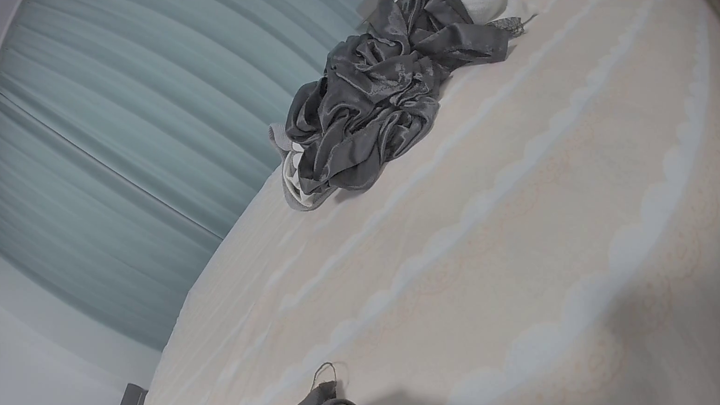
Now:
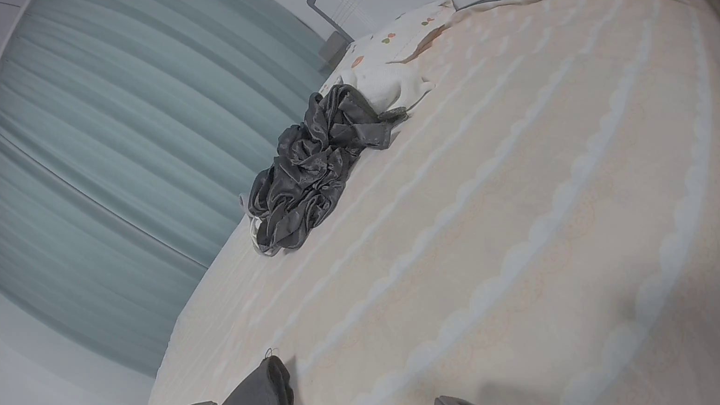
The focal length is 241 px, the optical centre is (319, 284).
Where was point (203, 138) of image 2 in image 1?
[223, 95]
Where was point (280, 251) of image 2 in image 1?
[333, 195]
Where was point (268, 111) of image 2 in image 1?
[296, 67]
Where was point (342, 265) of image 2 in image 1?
[499, 201]
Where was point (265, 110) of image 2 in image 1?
[294, 66]
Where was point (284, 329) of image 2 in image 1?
[359, 323]
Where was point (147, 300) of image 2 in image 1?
[157, 272]
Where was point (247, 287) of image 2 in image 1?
[273, 253]
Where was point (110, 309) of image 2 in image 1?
[119, 280]
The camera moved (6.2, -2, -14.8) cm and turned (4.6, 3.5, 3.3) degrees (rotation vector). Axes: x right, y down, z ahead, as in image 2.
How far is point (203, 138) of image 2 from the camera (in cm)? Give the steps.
Match in image 1: (223, 95)
Lens distortion: too large to triangulate
Depth ≈ 124.2 cm
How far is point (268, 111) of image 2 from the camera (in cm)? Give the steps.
Match in image 1: (296, 67)
Lens distortion: too large to triangulate
Depth ≈ 124.1 cm
